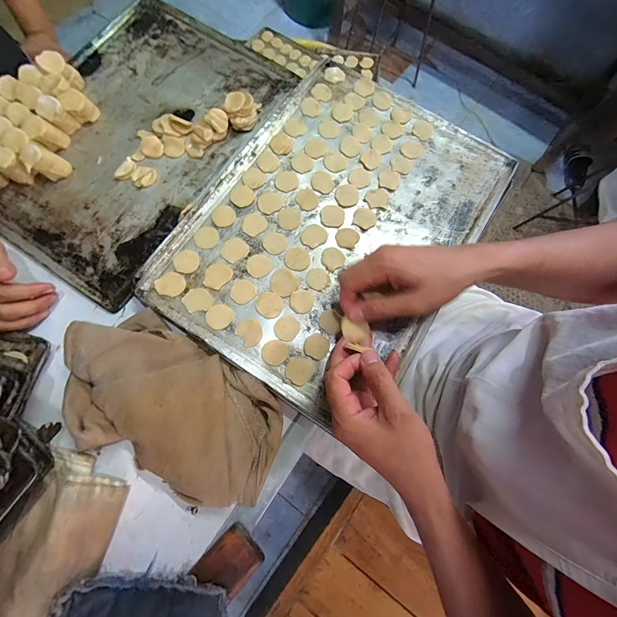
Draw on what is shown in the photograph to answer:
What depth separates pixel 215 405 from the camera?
32.9 cm

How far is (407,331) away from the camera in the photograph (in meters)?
0.358

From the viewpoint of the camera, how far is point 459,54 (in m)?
1.513

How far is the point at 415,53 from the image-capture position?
154.7 centimetres

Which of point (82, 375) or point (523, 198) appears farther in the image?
point (523, 198)

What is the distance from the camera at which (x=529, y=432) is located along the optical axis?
0.272 meters

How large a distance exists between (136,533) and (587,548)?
0.396 m

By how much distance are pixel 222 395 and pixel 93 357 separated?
143 millimetres

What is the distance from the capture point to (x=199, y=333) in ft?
1.149

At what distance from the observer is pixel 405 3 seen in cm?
149.9

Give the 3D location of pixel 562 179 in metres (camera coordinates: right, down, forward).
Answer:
(1.217, -0.619, 1.406)

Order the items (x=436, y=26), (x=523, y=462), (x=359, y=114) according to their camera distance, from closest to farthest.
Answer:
(x=523, y=462) < (x=359, y=114) < (x=436, y=26)

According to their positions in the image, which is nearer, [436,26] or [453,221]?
[453,221]

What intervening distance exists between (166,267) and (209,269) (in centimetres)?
5.3

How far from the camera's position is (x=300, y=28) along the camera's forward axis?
5.342ft

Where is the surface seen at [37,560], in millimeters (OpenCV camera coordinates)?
(-242, 225, 262)

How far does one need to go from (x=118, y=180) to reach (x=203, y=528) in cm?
46.5

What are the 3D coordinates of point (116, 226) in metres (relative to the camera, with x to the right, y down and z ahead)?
(-0.266, -0.113, 0.406)

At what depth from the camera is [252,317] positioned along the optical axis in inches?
14.23

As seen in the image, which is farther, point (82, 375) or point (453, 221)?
point (453, 221)

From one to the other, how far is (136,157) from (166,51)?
0.675 feet

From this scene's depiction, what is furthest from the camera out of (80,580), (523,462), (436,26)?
(436,26)

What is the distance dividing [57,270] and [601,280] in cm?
65.6
